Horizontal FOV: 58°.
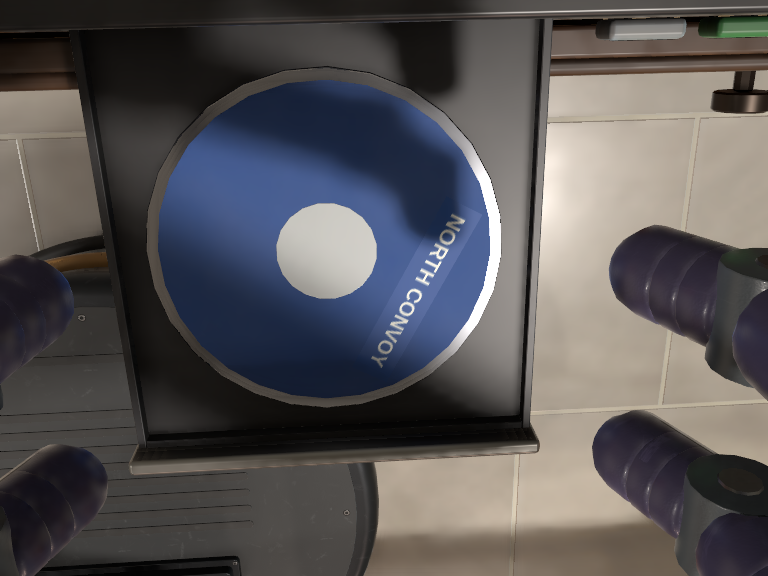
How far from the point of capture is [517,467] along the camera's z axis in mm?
1120

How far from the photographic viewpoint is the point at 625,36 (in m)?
0.208

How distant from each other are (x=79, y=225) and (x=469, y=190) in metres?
0.835

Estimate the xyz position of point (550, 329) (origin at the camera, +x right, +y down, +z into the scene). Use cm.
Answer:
(24.7, 6.2, 103.8)

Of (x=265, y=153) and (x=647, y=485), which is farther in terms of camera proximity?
(x=265, y=153)

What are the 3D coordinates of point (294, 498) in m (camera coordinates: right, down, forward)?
(-0.103, 0.242, 0.804)

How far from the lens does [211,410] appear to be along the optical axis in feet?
0.840

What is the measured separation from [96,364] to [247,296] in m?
0.558

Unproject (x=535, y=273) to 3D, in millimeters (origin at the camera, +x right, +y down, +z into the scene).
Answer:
(52, -5, 240)

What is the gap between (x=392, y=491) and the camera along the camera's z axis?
44.12 inches

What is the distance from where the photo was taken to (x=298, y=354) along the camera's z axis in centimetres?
24.9

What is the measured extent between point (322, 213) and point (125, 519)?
0.695 metres

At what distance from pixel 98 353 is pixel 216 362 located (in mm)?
536

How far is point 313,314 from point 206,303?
3.7cm

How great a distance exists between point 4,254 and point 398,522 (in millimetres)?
715

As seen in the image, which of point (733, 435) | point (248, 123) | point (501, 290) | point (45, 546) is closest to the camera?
point (45, 546)

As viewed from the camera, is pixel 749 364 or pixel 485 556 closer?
pixel 749 364

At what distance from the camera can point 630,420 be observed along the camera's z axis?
156 mm

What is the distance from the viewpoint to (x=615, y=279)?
0.142 meters

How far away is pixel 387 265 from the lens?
23.9 centimetres

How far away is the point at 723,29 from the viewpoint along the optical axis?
0.686ft

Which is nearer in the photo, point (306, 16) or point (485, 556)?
point (306, 16)

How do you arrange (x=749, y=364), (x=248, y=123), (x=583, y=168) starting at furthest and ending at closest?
(x=583, y=168) > (x=248, y=123) > (x=749, y=364)
